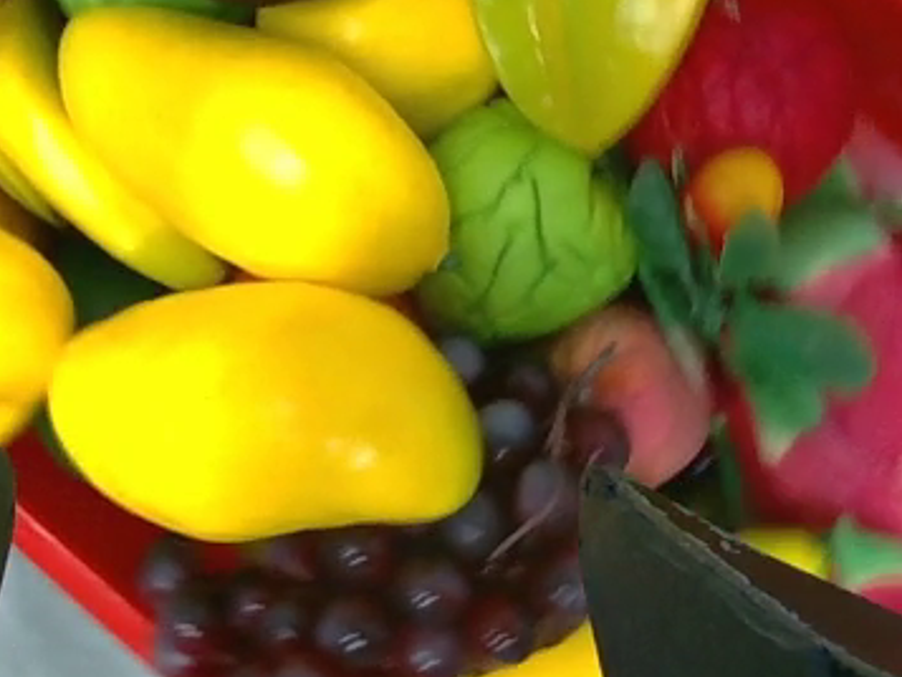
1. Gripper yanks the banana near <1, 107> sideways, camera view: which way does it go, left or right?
Right.
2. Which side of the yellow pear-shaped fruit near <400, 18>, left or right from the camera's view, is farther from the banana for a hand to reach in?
Right.
